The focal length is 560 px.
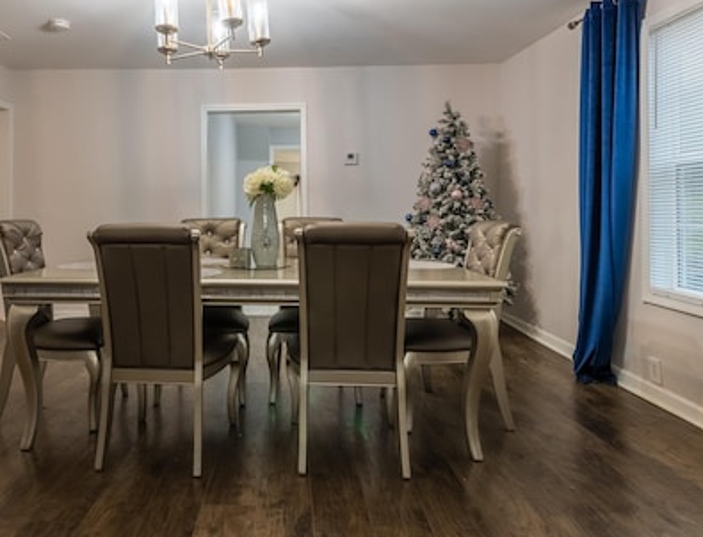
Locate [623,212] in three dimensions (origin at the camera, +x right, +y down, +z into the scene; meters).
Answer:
(1.66, -0.36, 3.41)

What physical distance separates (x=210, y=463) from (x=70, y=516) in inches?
23.3

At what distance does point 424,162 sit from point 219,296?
11.2 ft

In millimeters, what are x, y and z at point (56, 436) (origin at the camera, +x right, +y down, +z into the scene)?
(-1452, 809, 2826)

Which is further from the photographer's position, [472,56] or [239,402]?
[472,56]

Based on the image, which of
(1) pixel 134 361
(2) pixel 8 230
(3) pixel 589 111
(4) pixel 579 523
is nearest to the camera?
(4) pixel 579 523

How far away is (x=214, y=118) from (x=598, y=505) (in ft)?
17.9

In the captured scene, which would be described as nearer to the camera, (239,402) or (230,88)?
(239,402)

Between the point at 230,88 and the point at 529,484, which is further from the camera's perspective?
the point at 230,88

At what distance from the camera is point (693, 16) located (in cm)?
286

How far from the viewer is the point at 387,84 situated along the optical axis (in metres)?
5.55

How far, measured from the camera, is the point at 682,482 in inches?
93.6

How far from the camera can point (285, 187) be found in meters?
2.93

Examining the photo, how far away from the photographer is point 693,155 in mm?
2951

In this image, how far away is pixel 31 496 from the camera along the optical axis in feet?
7.31

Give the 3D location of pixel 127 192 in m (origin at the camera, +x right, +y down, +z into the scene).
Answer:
(-2.32, -0.80, 5.65)

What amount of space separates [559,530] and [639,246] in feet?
6.55

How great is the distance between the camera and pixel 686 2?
285cm

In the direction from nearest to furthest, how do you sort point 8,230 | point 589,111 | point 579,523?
point 579,523, point 8,230, point 589,111

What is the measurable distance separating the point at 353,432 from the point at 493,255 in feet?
3.76

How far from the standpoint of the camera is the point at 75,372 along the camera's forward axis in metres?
3.95

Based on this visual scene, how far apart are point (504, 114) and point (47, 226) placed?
15.7 ft

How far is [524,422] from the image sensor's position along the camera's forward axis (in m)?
3.03
